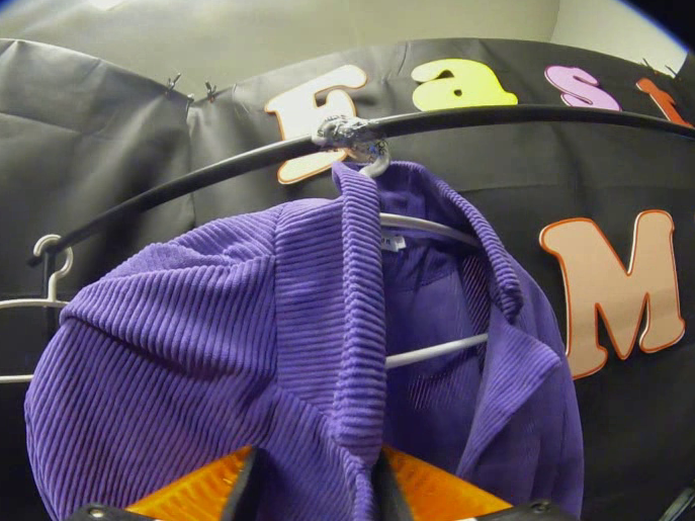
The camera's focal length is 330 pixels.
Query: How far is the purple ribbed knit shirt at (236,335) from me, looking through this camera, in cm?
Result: Its depth is about 11.7 cm.
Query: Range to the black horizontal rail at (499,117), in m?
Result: About 0.197 m from the camera.
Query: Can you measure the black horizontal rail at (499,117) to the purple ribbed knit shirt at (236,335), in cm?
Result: About 23.2 cm apart.
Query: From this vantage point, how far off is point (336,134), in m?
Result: Close to 0.207 m.
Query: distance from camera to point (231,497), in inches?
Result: I'd estimate 2.7 in.
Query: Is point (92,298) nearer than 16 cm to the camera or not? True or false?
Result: True
